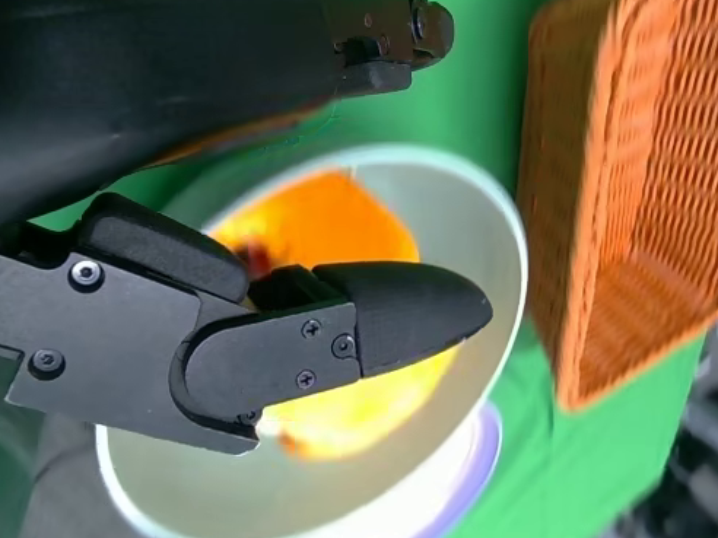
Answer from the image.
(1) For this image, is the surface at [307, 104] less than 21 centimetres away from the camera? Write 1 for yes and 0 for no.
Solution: 1
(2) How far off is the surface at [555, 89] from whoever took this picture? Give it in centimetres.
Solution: 30.7 centimetres or so.
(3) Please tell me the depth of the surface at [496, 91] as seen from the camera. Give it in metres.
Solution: Roughly 0.332 metres from the viewpoint.
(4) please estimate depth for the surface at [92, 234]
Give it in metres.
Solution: I'd say 0.098 metres.
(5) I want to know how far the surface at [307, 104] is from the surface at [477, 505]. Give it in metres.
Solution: My estimate is 0.564 metres.
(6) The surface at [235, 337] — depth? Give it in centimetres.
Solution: 11.1 centimetres from the camera.
